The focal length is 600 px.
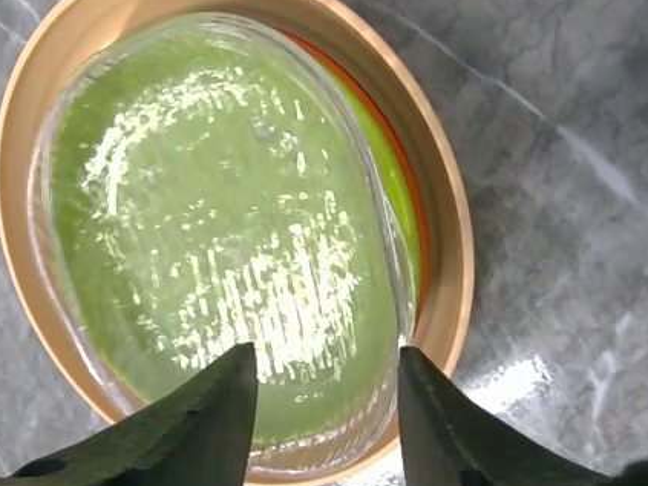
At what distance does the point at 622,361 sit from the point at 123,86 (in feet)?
0.638

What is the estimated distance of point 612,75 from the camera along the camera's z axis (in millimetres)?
181

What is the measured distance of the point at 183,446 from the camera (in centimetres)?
8.3

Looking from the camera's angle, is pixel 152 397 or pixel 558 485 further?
pixel 152 397

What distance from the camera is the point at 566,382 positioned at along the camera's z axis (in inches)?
8.25

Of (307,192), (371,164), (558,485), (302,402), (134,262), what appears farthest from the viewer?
(134,262)

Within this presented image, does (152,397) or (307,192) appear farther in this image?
(152,397)

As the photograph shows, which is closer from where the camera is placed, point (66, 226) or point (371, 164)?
point (371, 164)

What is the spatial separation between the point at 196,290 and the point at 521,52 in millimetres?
137

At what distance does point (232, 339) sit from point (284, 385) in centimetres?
2.6

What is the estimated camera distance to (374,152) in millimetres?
175

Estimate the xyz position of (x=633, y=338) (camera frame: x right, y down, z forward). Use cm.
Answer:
(10.4, 3.2, 19.7)

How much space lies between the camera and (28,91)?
0.778 ft

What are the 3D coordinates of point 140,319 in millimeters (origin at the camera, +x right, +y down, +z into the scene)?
(-73, 30, 239)

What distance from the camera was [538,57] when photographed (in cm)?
18.8

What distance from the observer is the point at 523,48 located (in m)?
0.189

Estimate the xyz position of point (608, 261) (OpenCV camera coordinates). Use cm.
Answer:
(9.3, 0.6, 19.4)

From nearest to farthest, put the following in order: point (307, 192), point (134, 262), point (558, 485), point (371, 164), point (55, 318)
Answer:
point (558, 485) → point (371, 164) → point (307, 192) → point (134, 262) → point (55, 318)

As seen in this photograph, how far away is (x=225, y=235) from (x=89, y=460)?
140 mm

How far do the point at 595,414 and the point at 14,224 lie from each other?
243 millimetres

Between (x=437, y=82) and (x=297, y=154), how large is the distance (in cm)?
5.4

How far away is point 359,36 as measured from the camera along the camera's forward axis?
0.179m

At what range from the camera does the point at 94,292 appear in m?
0.244
